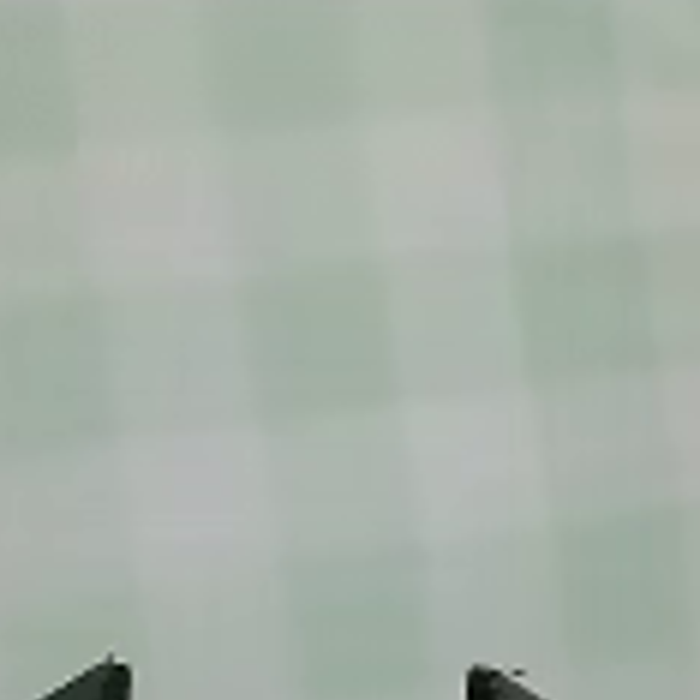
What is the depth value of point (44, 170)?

391 mm

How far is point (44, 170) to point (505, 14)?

137 mm

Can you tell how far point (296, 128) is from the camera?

405 mm

